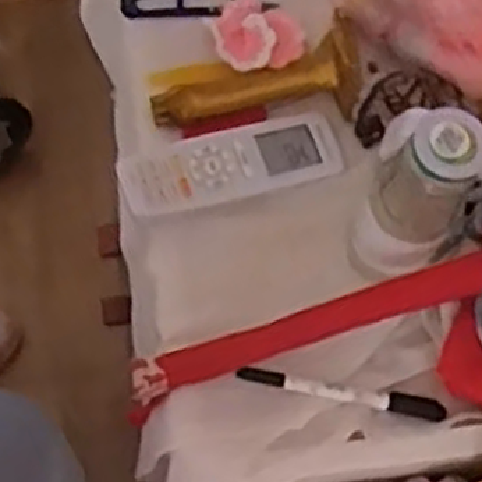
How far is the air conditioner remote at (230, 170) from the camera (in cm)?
71.1
